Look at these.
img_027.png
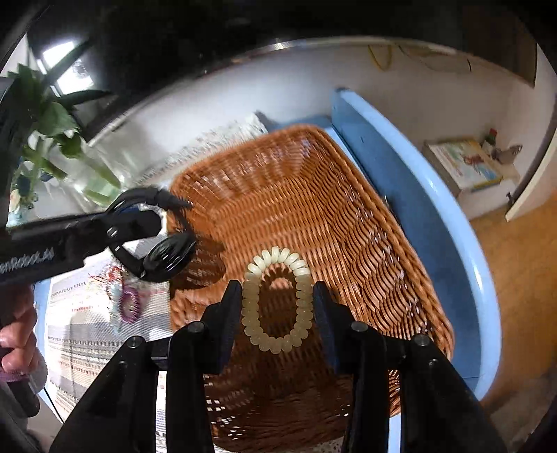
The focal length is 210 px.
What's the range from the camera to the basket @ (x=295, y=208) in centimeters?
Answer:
The camera sees the basket @ (x=295, y=208) at a depth of 24.6 centimetres.
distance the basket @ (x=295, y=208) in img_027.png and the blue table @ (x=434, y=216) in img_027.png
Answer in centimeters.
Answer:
In the real scene, the basket @ (x=295, y=208) in img_027.png and the blue table @ (x=434, y=216) in img_027.png are separated by 15.2 centimetres, point to point.
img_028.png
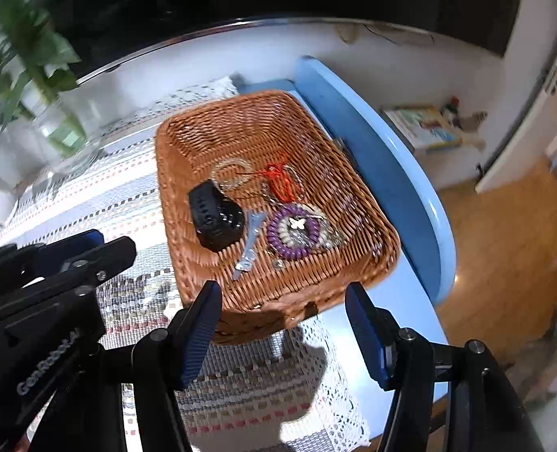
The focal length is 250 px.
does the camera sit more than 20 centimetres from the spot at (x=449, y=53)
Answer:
yes
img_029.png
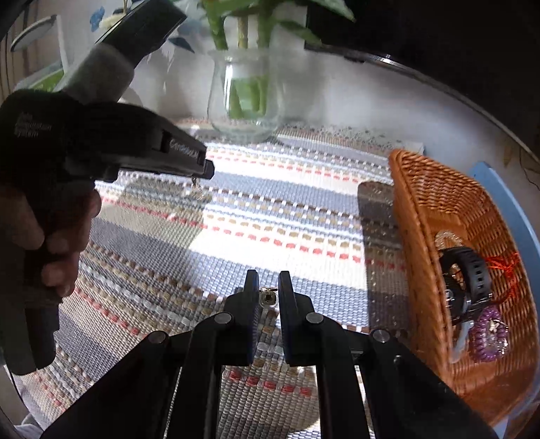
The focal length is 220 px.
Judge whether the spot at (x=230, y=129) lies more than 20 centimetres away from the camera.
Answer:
yes
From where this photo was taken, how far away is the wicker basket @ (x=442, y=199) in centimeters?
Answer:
From the lens, the wicker basket @ (x=442, y=199) is about 22.3 centimetres away.
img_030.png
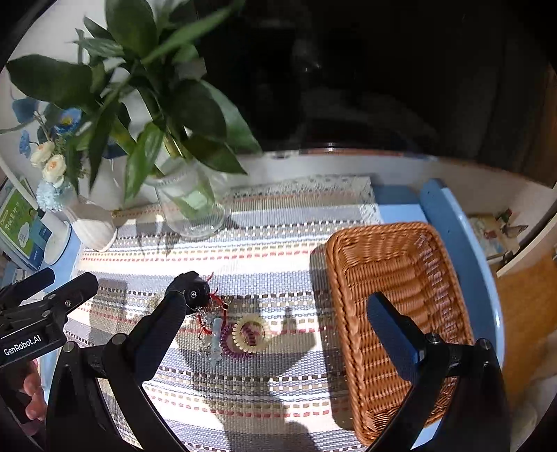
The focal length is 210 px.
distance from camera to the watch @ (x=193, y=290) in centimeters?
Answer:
Relative to the camera, the watch @ (x=193, y=290) sits at a depth of 27.7 centimetres.
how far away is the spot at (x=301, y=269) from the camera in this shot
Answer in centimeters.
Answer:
In this image, the depth of the spot at (x=301, y=269) is roughly 33.2 centimetres.
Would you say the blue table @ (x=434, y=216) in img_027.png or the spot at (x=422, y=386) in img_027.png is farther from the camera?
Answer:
From the camera's viewpoint, the farther of the blue table @ (x=434, y=216) in img_027.png and the spot at (x=422, y=386) in img_027.png is the blue table @ (x=434, y=216) in img_027.png.
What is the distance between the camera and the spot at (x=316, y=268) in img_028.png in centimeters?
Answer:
The z-distance from the camera to the spot at (x=316, y=268) in img_028.png is 25.1 centimetres.
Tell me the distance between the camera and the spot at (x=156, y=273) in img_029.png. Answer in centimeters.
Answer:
The range from the camera to the spot at (x=156, y=273) in img_029.png is 17.8 centimetres.
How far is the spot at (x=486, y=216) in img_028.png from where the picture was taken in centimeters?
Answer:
In camera coordinates, the spot at (x=486, y=216) in img_028.png has a depth of 112.8 centimetres.
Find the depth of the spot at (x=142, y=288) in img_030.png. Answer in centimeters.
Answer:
The z-distance from the camera to the spot at (x=142, y=288) in img_030.png is 32.8 centimetres.
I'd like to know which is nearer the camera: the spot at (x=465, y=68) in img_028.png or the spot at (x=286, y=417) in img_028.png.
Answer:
Of the spot at (x=286, y=417) in img_028.png and the spot at (x=465, y=68) in img_028.png, the one nearer the lens is the spot at (x=286, y=417) in img_028.png.
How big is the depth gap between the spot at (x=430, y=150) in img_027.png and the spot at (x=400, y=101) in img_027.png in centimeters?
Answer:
The front-to-back separation from the spot at (x=400, y=101) in img_027.png back to the spot at (x=430, y=150) in img_027.png is 9.3 centimetres.
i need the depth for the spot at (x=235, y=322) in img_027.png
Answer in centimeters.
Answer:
Relative to the camera, the spot at (x=235, y=322) in img_027.png sits at a depth of 9.7 centimetres.
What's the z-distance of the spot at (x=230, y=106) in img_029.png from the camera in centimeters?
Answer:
From where the picture was taken, the spot at (x=230, y=106) in img_029.png is about 30.0 centimetres away.
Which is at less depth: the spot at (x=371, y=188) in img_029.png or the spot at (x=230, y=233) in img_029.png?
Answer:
Comparing the spot at (x=371, y=188) in img_029.png and the spot at (x=230, y=233) in img_029.png, the smaller distance from the camera belongs to the spot at (x=230, y=233) in img_029.png.
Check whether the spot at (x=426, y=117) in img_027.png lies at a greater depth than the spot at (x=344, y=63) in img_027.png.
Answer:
yes
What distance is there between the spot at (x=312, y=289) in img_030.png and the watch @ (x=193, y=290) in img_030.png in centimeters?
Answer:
The distance from the spot at (x=312, y=289) in img_030.png to the watch @ (x=193, y=290) in img_030.png is 17.4 centimetres.
